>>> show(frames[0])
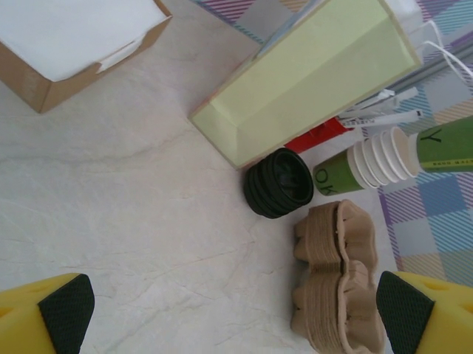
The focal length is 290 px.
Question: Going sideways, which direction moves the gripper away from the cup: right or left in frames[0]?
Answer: Left.

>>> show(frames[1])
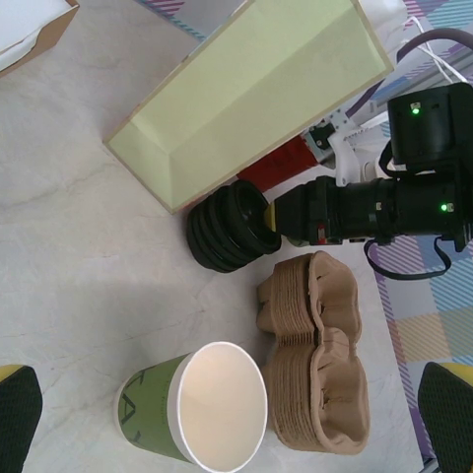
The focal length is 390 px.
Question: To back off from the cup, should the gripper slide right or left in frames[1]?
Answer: Right.

